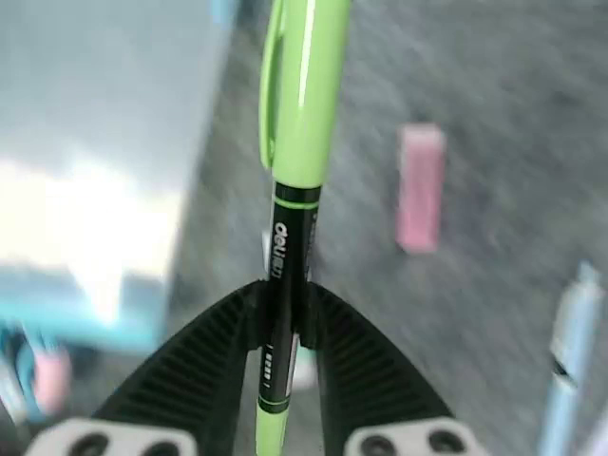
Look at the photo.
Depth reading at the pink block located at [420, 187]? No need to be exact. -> Maybe 213mm.
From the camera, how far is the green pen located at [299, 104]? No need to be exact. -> 100mm or so.
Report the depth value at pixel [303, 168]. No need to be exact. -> Roughly 108mm.
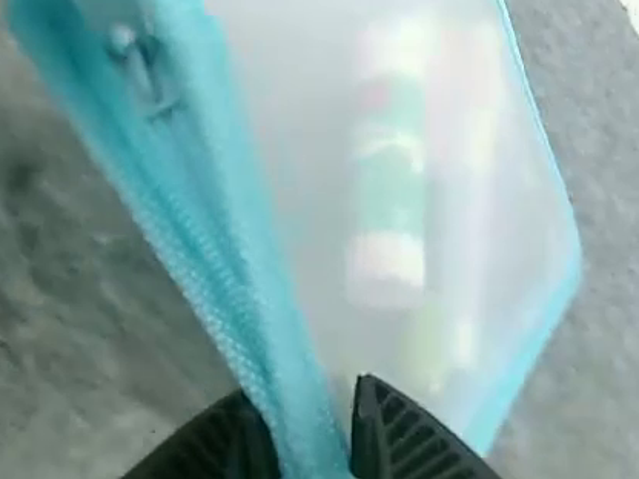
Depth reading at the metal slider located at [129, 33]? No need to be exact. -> Maybe 140mm.
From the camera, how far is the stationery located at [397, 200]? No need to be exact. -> 217mm or so.
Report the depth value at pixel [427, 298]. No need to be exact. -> Roughly 214mm.
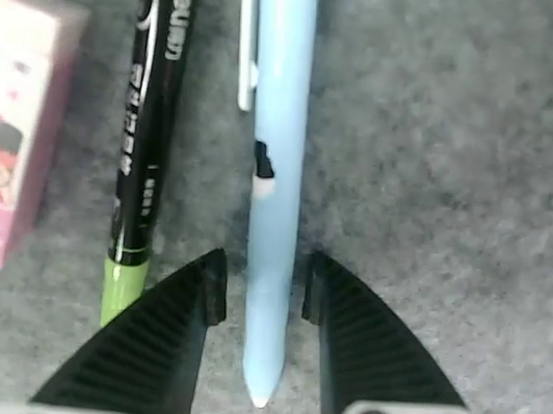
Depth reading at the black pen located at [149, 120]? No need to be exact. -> Maybe 99mm.
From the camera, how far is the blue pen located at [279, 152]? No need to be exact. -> 104mm or so.
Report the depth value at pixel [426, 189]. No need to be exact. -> Roughly 116mm.
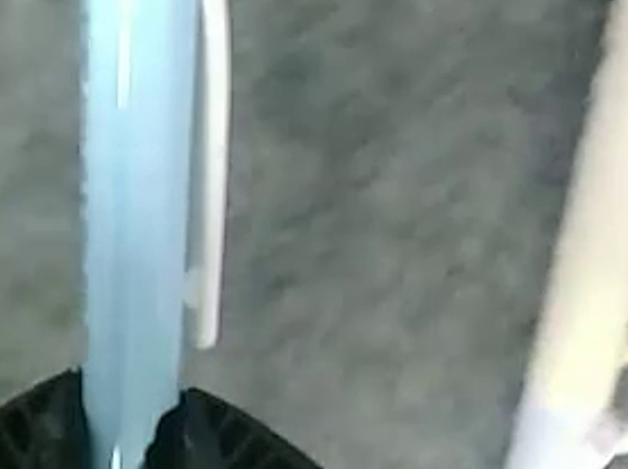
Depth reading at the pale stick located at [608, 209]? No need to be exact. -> Maybe 150mm.
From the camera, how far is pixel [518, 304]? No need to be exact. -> 162mm or so.
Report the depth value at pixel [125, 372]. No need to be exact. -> Roughly 120mm.
